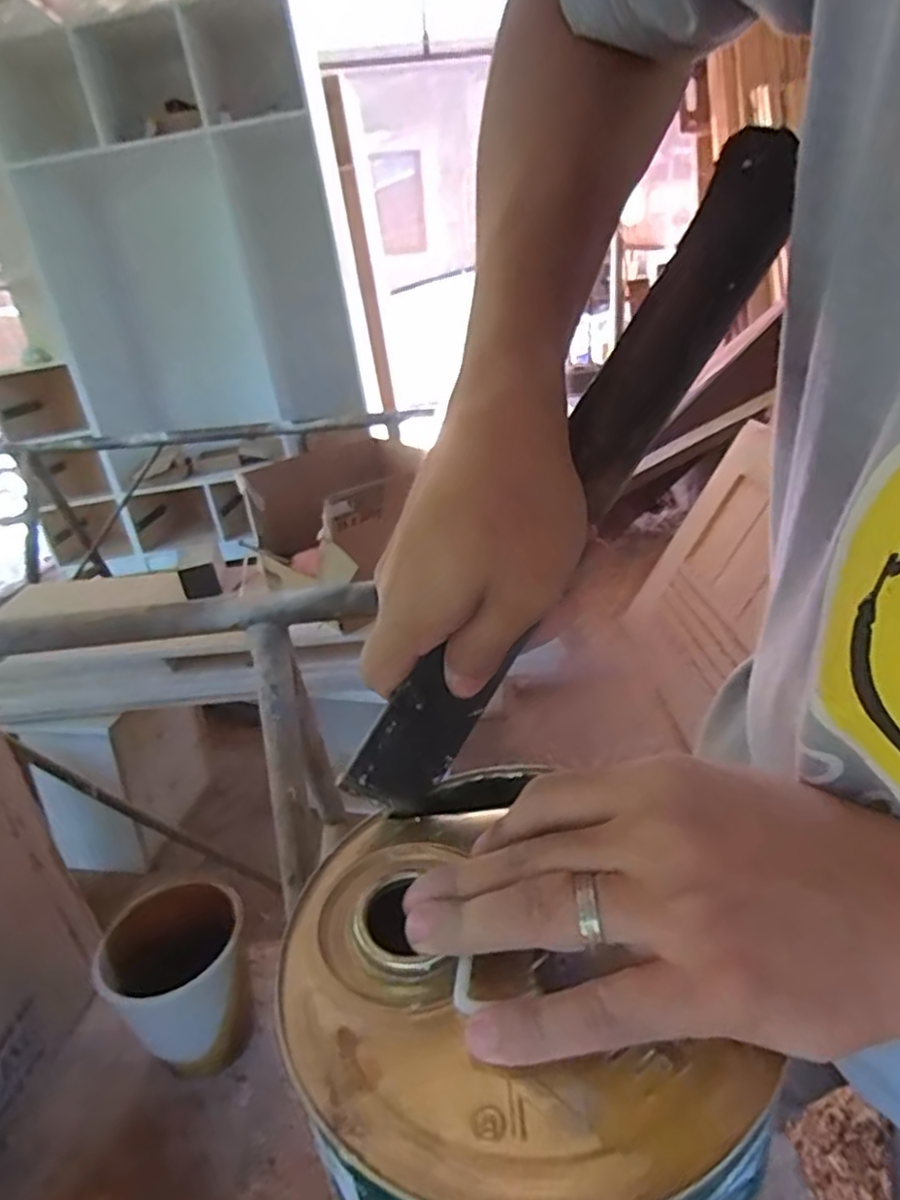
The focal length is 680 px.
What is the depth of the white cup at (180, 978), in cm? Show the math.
Opposite edges: (184, 880), (184, 1074)
Physical size ≈ 11.2 cm
Apparent size = 1074 - 880 = 194 px
Depth = focal length * physical size / apparent size = 680 * 11.2 / 194 = 39.3 cm
